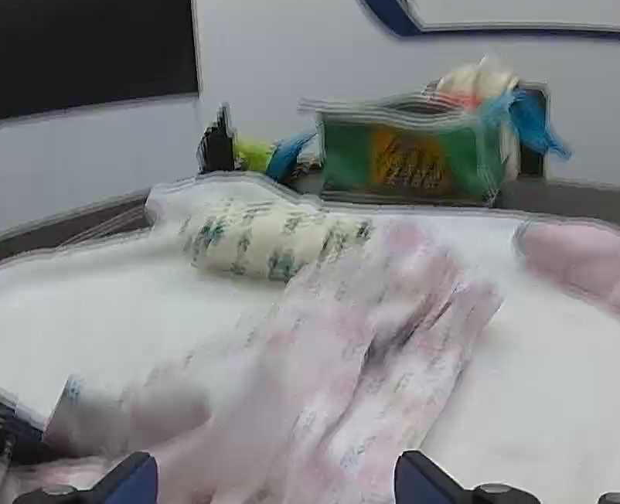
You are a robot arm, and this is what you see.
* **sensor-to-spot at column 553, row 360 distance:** 36 centimetres
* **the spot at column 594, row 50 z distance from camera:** 226 centimetres
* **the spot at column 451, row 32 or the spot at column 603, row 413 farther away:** the spot at column 451, row 32
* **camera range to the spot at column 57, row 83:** 216 centimetres
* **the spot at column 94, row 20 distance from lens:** 226 centimetres
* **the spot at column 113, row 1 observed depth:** 231 centimetres
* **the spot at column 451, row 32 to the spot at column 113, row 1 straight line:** 156 centimetres
